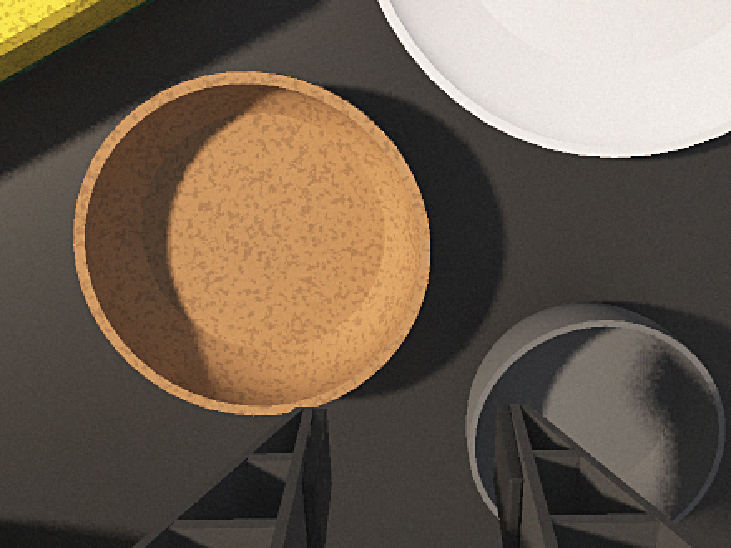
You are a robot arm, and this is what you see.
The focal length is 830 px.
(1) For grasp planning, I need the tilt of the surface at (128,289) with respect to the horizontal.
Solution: 57°.
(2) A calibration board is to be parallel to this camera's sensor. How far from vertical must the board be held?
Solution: 74°.
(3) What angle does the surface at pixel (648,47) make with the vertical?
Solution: 90°.
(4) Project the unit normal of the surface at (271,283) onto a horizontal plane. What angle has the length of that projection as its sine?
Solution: 0°.
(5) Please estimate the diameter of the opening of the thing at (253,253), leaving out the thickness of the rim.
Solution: 80 mm.
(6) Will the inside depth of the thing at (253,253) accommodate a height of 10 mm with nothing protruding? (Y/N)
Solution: Y.
